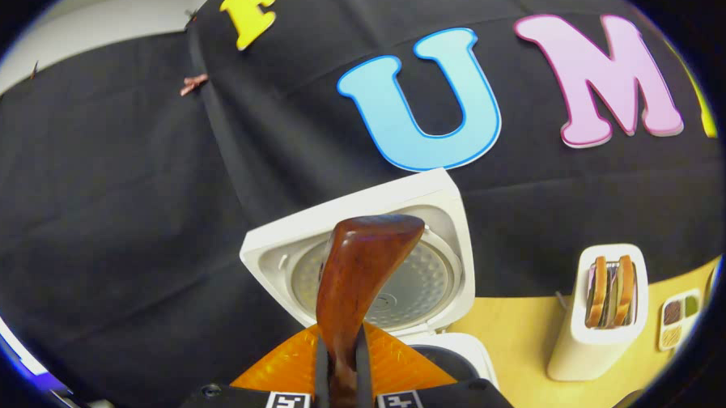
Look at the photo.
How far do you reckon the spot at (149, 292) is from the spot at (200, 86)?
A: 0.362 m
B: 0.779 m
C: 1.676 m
B
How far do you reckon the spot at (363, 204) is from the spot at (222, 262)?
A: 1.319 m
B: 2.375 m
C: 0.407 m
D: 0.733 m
D
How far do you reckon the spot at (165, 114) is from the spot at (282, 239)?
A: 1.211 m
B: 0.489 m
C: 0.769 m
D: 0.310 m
C
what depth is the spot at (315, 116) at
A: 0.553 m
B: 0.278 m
A
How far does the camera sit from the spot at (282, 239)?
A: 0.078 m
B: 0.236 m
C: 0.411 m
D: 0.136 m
B
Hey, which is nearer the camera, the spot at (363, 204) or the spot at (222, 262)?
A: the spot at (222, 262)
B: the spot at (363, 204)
B
